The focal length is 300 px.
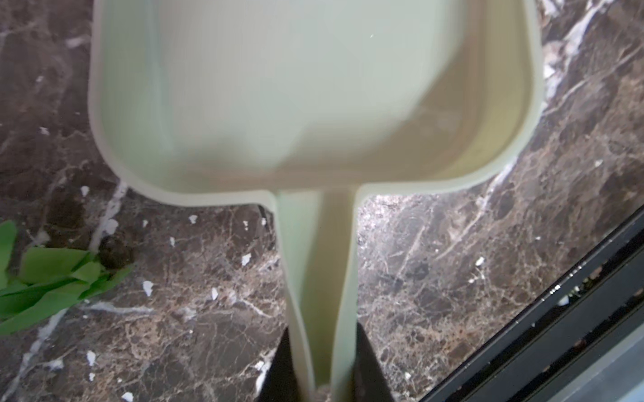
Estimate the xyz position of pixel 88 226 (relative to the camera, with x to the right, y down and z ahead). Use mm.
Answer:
(-120, 11, 160)

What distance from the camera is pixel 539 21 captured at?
13.6 centimetres

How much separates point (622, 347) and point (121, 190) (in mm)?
298

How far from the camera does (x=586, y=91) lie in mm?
147

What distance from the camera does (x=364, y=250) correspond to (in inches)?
6.66

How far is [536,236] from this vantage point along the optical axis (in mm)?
170

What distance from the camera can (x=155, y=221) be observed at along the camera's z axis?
0.16m

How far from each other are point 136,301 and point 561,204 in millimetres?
237

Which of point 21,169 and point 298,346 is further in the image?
point 21,169

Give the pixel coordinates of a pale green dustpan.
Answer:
(311, 44)

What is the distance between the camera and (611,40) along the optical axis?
0.457ft

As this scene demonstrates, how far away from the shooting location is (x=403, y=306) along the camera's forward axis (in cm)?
18.1

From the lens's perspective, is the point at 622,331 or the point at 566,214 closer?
the point at 566,214

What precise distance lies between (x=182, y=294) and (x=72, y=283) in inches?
1.93

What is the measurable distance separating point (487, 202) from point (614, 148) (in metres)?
0.07

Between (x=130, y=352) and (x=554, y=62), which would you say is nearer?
(x=554, y=62)

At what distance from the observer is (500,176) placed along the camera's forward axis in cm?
15.9

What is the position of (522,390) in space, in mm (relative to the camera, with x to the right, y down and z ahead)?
(125, 110, 203)
